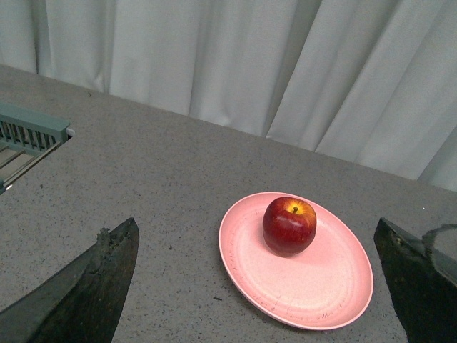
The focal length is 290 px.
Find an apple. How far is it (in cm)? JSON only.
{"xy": [289, 224], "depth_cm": 37.7}
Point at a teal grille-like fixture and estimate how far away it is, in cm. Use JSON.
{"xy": [28, 135], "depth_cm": 57.5}
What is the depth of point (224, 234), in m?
0.407
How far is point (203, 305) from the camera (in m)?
0.341
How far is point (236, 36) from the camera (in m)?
0.585
